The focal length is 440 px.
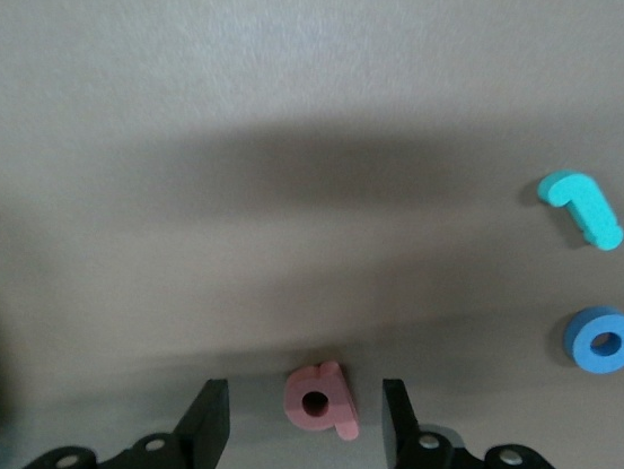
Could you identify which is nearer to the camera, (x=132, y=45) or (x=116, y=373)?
(x=132, y=45)

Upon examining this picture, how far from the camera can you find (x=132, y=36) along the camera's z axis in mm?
137

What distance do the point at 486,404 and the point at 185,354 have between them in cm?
12.0

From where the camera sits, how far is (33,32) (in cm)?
13.7

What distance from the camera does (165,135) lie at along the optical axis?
0.145m

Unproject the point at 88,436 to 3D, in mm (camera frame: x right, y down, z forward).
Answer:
(-91, 82, 181)

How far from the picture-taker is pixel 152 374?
172 mm

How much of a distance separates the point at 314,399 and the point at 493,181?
0.106 meters

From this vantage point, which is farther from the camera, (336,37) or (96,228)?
(96,228)

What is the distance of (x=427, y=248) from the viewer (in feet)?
0.502

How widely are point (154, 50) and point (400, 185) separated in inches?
3.51

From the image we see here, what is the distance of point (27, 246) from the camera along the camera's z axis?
15.8cm

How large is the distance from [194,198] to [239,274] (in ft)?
0.101

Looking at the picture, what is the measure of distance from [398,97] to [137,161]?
0.291 feet

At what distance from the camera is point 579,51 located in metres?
0.132

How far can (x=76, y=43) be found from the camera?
0.138m

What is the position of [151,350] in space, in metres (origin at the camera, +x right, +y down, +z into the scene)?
(-0.061, 0.044, 0.169)

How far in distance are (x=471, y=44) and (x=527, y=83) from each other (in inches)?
0.87

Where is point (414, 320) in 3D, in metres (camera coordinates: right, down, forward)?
(0.038, 0.032, 0.161)

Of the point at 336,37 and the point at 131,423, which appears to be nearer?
the point at 336,37

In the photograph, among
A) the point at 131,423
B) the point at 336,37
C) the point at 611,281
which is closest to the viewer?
the point at 336,37

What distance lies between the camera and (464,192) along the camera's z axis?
0.482 feet

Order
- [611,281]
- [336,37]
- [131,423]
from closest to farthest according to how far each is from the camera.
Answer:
[336,37], [611,281], [131,423]
